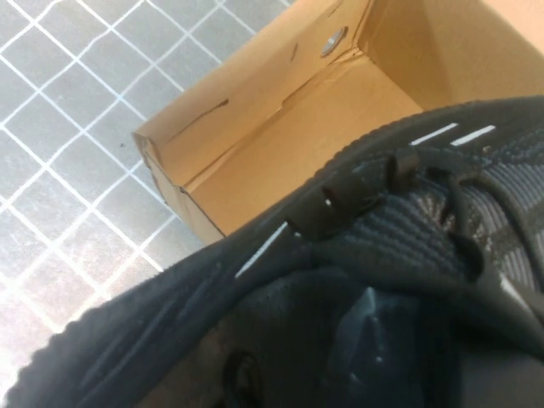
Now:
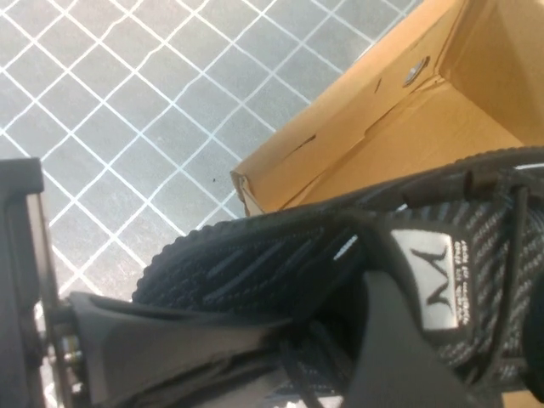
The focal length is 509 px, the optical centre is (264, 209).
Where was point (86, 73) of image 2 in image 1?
out of view
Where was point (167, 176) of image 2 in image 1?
[69, 139]
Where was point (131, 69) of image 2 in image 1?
[30, 19]
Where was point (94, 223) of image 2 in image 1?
out of view
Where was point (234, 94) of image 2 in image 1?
[145, 54]
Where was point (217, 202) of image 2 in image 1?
[124, 169]
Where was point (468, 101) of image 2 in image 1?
[385, 76]
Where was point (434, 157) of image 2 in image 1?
[350, 131]
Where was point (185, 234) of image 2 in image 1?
[88, 202]
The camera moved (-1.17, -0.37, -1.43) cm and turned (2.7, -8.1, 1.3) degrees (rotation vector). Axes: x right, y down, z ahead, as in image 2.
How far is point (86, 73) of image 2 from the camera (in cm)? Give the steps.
In image 1: out of view, so can't triangulate
Estimated depth ~ 46.2 cm
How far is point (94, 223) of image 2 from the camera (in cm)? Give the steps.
In image 1: out of view, so can't triangulate
Estimated depth ~ 42.2 cm
